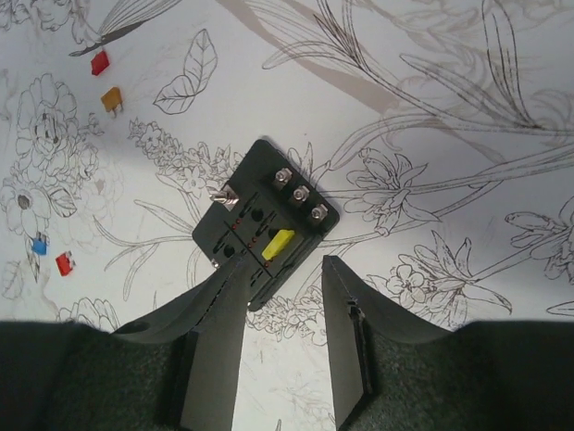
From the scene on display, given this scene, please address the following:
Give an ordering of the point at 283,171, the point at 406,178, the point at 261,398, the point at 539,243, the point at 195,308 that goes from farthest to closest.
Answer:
the point at 261,398
the point at 283,171
the point at 406,178
the point at 539,243
the point at 195,308

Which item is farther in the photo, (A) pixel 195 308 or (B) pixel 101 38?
(B) pixel 101 38

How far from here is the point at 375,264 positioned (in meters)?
0.19

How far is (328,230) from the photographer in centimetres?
20.1

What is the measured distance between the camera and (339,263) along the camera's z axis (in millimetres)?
129

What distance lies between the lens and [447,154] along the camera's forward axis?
0.17 m

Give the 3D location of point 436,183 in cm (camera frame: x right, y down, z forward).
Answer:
(7.3, -1.6, 17.6)

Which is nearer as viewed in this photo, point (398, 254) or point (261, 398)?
point (398, 254)

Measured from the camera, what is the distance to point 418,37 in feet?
0.58

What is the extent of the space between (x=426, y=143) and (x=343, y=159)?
0.144ft

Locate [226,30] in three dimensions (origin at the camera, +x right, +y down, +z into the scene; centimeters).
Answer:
(-3.9, -11.9, 23.3)

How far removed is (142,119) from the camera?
0.909 ft

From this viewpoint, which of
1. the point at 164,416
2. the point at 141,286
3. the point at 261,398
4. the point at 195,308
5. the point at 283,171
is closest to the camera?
the point at 164,416

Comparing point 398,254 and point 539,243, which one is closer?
point 539,243

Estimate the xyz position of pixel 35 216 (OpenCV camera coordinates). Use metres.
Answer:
(-0.251, 0.001, 0.363)

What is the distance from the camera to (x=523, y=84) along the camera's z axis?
0.16 metres

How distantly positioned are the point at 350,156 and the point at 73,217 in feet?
0.87

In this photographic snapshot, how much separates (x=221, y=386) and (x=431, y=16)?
0.18 m

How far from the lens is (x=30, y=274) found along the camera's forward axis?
0.37m

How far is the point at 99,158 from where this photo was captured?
0.31 meters

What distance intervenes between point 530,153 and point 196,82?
201 mm

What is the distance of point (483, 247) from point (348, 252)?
0.07 meters

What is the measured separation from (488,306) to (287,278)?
10.6 centimetres
